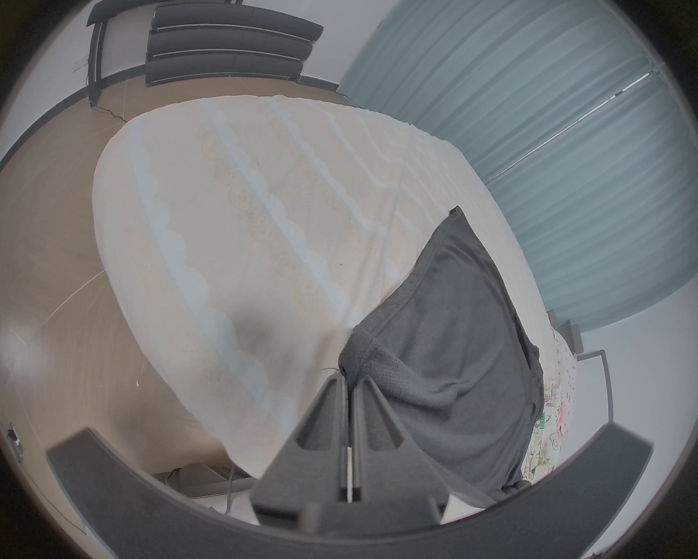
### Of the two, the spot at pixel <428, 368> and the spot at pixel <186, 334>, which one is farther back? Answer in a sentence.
Looking at the spot at pixel <428, 368> and the spot at pixel <186, 334>, the one further back is the spot at pixel <428, 368>.

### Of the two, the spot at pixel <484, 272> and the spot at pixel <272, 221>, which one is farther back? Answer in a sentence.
Looking at the spot at pixel <484, 272> and the spot at pixel <272, 221>, the one further back is the spot at pixel <484, 272>.

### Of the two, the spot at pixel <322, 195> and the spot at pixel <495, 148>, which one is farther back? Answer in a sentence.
Looking at the spot at pixel <322, 195> and the spot at pixel <495, 148>, the one further back is the spot at pixel <495, 148>.

